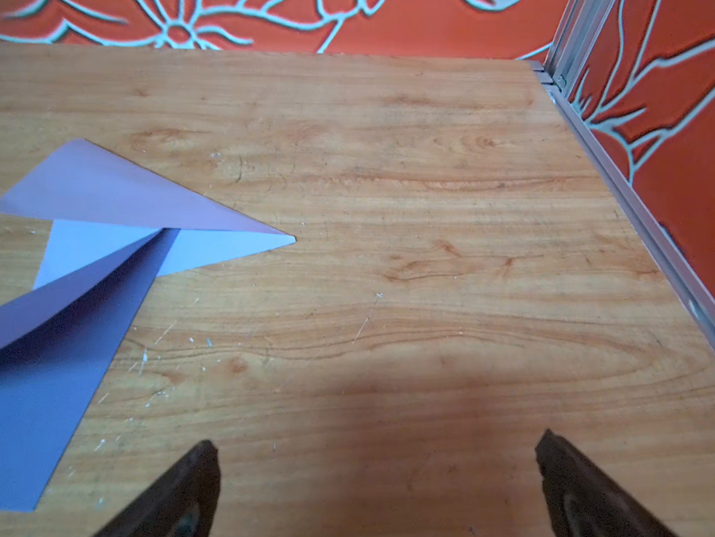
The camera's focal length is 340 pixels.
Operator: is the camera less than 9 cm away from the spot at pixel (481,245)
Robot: no
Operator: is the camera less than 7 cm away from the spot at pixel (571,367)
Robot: no
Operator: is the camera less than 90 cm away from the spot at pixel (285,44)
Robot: yes
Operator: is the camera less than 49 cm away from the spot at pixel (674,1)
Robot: yes
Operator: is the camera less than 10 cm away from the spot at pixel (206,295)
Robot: no
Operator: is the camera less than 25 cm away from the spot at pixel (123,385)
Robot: yes
